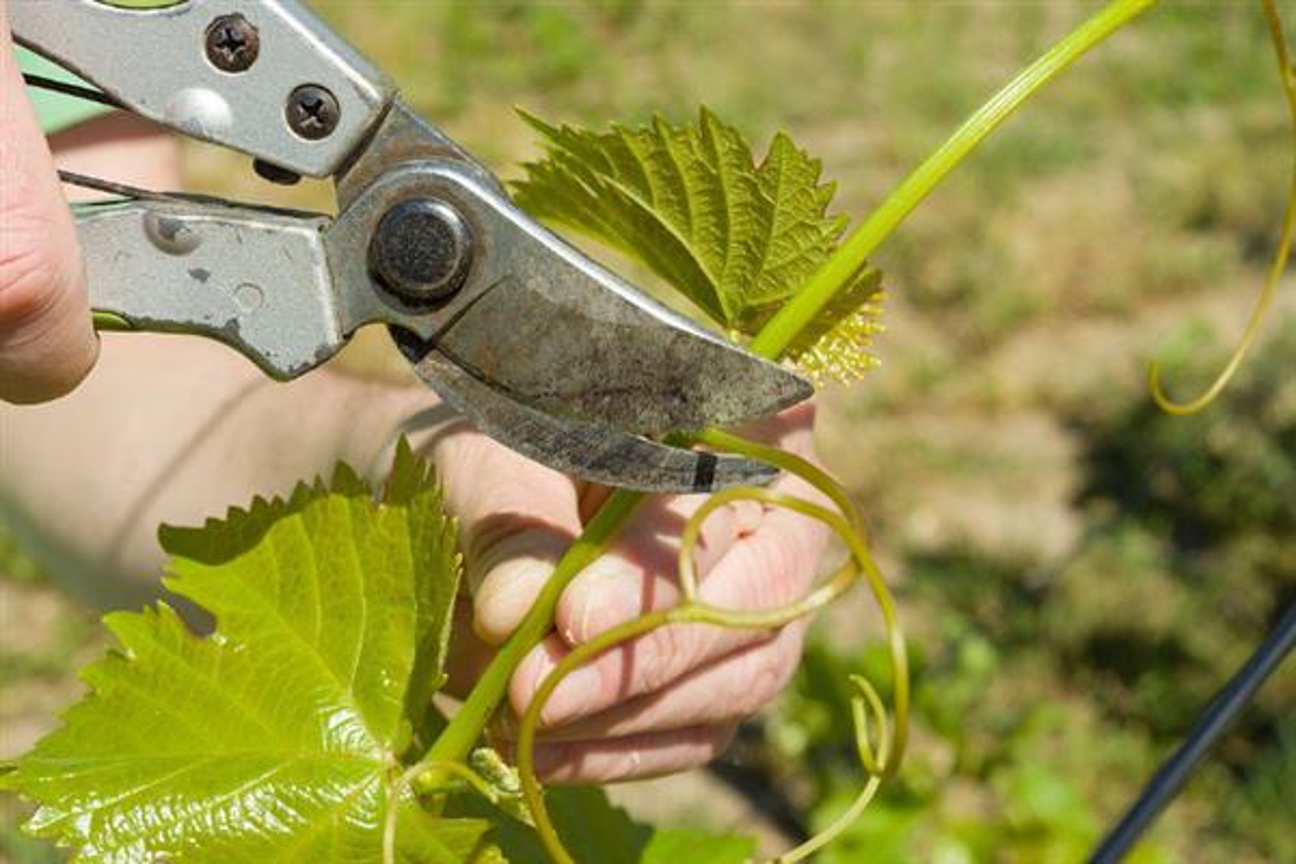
Operator: Could you estimate how far the curved cutting blade at (x=588, y=331) is from the camera? Report lengths in m.
Robot: ~0.472 meters
Operator: Can you estimate how far the spot at pixel (x=320, y=590) is from the grape leaf at (x=709, y=225)? Report lengths in m.
Robot: ~0.087 meters
Operator: Given 1 meter, is the grape leaf at (x=709, y=225) nearer the camera than that?
Robot: yes
Operator: please estimate depth for the pivot bolt at (x=422, y=251)
Report lengths in m.
Robot: ~0.477 meters
